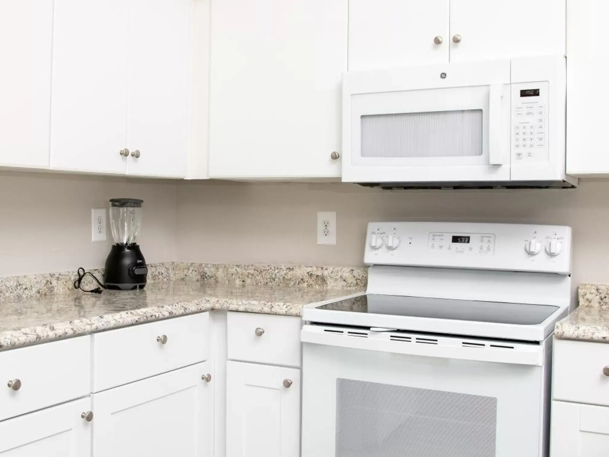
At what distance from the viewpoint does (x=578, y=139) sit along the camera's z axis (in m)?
2.18

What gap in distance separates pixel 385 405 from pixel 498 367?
0.35m

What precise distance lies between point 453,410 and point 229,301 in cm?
78

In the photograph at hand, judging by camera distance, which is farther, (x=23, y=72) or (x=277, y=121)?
(x=277, y=121)

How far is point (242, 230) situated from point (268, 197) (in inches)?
7.1

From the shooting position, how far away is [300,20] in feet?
8.39

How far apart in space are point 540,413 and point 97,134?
1.53m

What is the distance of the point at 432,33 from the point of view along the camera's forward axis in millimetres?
2359

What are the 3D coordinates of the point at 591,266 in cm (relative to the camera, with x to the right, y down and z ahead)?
(94, 12, 247)

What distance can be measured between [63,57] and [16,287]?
2.52 feet

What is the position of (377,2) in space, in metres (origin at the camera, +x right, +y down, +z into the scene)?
(0.24, -0.74, 2.44)

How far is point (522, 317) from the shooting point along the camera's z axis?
2.14 m

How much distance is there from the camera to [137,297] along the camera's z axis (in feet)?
7.93

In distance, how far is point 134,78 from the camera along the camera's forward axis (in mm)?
2454

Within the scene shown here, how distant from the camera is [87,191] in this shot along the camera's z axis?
2716 millimetres

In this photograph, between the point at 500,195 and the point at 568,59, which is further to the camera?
the point at 500,195

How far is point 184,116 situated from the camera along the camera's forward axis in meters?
2.71

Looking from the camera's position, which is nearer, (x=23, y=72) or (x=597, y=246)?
(x=23, y=72)

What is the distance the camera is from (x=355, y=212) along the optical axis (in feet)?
9.25

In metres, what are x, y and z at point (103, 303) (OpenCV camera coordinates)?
(-0.62, 0.23, 2.27)

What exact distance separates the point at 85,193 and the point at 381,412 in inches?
53.0
